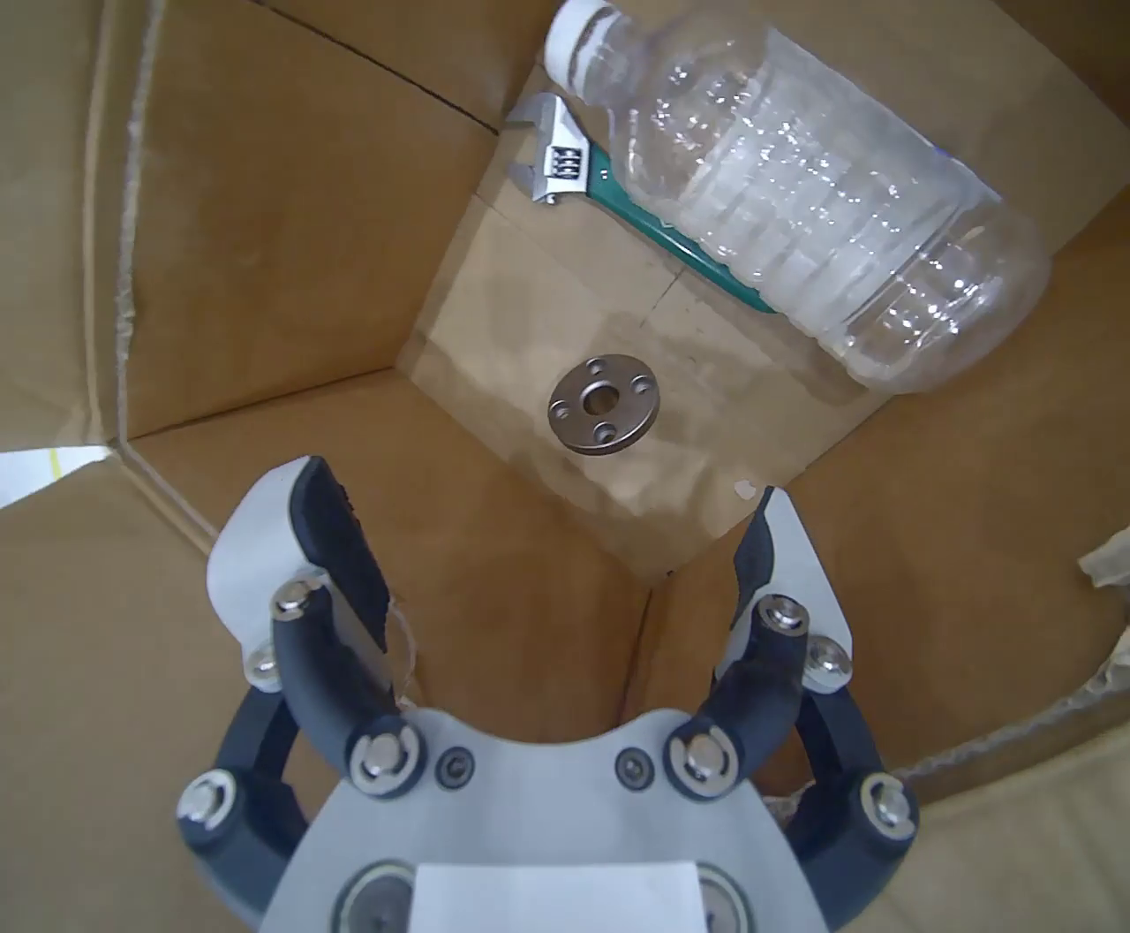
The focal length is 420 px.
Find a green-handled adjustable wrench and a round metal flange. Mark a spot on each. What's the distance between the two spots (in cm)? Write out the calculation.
Green-handled adjustable wrench: at (567, 163), depth ~ 19.4 cm
Round metal flange: at (606, 403), depth ~ 23.8 cm
Difference across the image ~ 10.9 cm
Depth difference = 23.8 - 19.4 = 4.4 cm
Total distance = sqrt(difference across the image**2 + depth difference**2) = sqrt(10.9**2 + 4.4**2) = 11.8 cm
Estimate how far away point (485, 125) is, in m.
0.195
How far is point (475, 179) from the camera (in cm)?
21.5
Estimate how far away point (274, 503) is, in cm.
8.9
